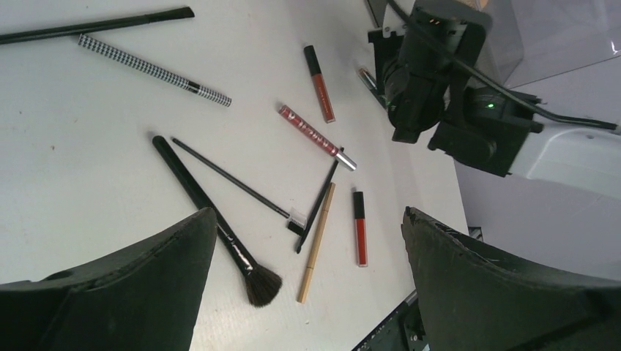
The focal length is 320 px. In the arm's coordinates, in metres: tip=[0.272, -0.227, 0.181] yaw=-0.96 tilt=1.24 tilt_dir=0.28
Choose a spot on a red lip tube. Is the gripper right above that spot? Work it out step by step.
Red lip tube: pixel (309, 50)
Spot straight below the gripper: (172, 229)
Offset right in the picture ≈ 0.147 m
Offset up in the picture ≈ 0.236 m
Picture right, in the arm's axes = (cos(yaw), sin(yaw)) = (cos(-0.96), sin(-0.96)) = (0.574, -0.819)
Picture up, in the arm's axes = (-sin(yaw), cos(yaw)) = (0.819, 0.574)
Move = offset right × picture right + offset up × picture up = 0.147 × (0.574, -0.819) + 0.236 × (0.819, 0.574) = (0.278, 0.015) m
New position = tip + move = (0.272, -0.227) + (0.278, 0.015) = (0.550, -0.212) m
Distance to move = √(0.278² + 0.015²) = 0.278 m
Lined up (within 0.02 m)? 0.278 ≥ 0.02, so no
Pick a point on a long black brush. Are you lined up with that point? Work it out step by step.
Long black brush: pixel (263, 281)
Spot straight below the gripper: (172, 229)
Offset right in the picture ≈ 0.090 m
Offset up in the picture ≈ -0.048 m
Picture right, in the arm's axes = (cos(yaw), sin(yaw)) = (cos(-0.96), sin(-0.96)) = (0.574, -0.819)
Picture up, in the arm's axes = (-sin(yaw), cos(yaw)) = (0.819, 0.574)
Move = offset right × picture right + offset up × picture up = 0.090 × (0.574, -0.819) + (-0.048) × (0.819, 0.574) = (0.012, -0.101) m
New position = tip + move = (0.272, -0.227) + (0.012, -0.101) = (0.284, -0.328) m
Distance to move = √(0.012² + (-0.101)²) = 0.102 m
Lined up (within 0.02 m)? 0.102 ≥ 0.02, so no
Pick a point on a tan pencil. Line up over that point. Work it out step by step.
Tan pencil: pixel (305, 287)
Spot straight below the gripper: (172, 229)
Offset right in the picture ≈ 0.154 m
Offset up in the picture ≈ -0.059 m
Picture right, in the arm's axes = (cos(yaw), sin(yaw)) = (cos(-0.96), sin(-0.96)) = (0.574, -0.819)
Picture up, in the arm's axes = (-sin(yaw), cos(yaw)) = (0.819, 0.574)
Move = offset right × picture right + offset up × picture up = 0.154 × (0.574, -0.819) + (-0.059) × (0.819, 0.574) = (0.040, -0.160) m
New position = tip + move = (0.272, -0.227) + (0.040, -0.160) = (0.312, -0.387) m
Distance to move = √(0.040² + (-0.160)²) = 0.165 m
Lined up before moving (within 0.02 m)? 0.165 ≥ 0.02, so no
